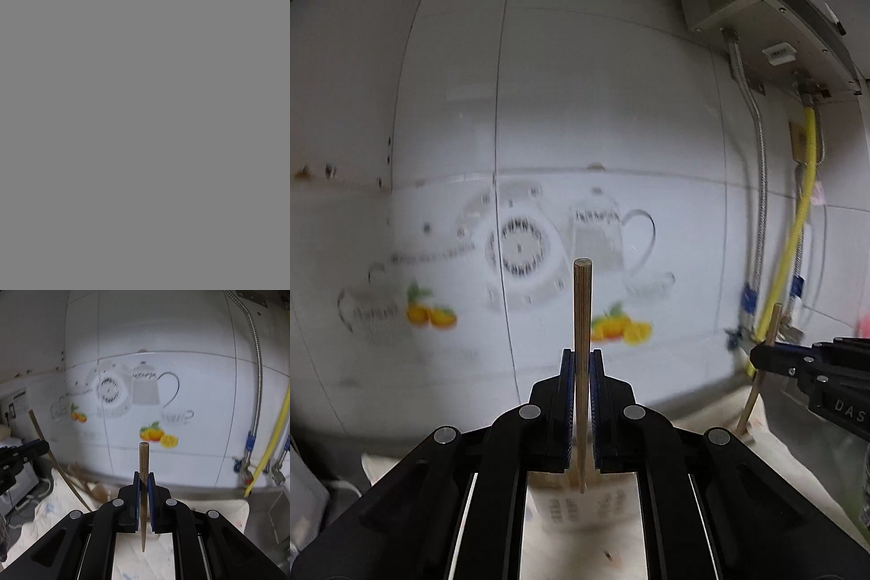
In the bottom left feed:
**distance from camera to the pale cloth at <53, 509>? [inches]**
15.2 in

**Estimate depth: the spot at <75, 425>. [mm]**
401 mm

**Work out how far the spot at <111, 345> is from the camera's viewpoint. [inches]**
11.0 in

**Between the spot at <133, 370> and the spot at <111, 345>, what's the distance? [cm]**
9.1 cm

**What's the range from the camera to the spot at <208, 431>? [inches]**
12.1 in

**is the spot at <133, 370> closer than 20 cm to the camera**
no

